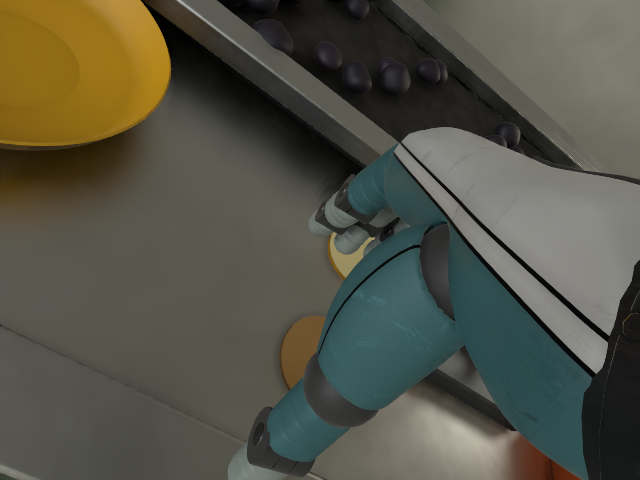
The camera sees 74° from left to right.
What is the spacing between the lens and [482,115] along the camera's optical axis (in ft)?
2.94

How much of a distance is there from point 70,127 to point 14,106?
49mm

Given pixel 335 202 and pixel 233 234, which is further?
pixel 233 234

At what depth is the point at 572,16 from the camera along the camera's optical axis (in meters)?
2.12

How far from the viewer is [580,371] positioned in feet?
0.18

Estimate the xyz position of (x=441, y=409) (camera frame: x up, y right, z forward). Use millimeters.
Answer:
(-203, 145, 512)

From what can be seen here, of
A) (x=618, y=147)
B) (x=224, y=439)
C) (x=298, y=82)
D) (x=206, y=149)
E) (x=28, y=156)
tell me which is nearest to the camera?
(x=224, y=439)

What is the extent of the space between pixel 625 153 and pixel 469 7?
1.30m

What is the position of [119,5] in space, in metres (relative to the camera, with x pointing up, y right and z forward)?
(0.260, -0.223, 0.475)

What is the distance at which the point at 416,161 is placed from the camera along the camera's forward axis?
11.5cm

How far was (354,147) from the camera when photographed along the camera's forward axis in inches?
22.49

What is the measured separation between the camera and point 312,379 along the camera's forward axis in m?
0.11

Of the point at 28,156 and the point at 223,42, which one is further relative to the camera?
the point at 223,42

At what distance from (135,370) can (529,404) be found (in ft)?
1.15

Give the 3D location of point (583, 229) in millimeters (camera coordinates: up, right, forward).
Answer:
(2, 38, 62)

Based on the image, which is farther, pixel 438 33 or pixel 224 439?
pixel 438 33

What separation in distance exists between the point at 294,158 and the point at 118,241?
0.26 metres

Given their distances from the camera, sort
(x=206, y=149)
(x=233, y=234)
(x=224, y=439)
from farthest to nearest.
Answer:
(x=206, y=149) > (x=233, y=234) > (x=224, y=439)

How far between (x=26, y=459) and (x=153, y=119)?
0.35 m

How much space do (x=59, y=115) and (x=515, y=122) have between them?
34.62 inches

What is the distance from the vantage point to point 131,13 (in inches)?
18.69

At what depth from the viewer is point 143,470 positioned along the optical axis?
0.27 meters

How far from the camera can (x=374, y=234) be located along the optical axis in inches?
8.49
